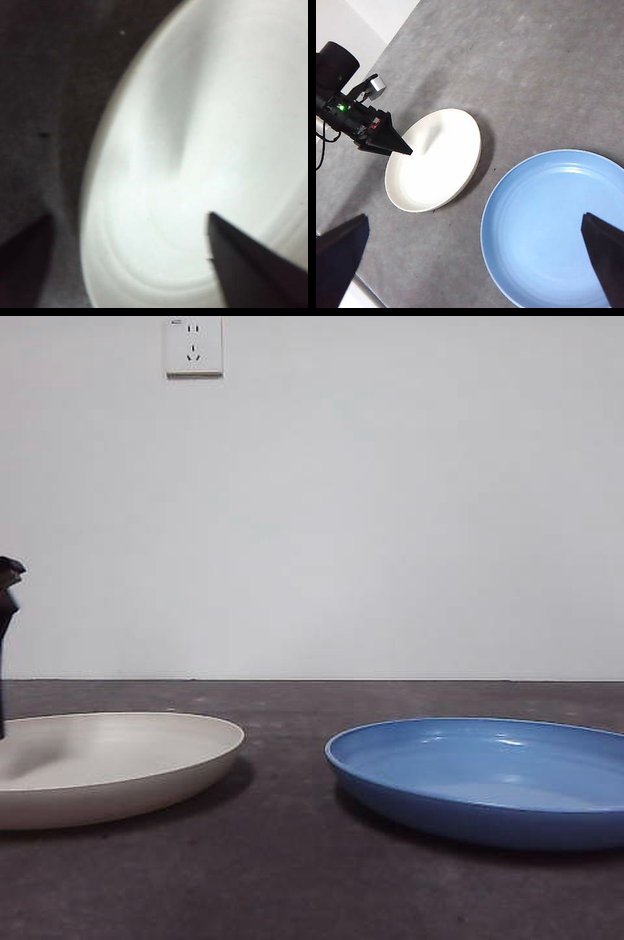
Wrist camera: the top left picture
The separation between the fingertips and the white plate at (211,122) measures 2.3 inches.
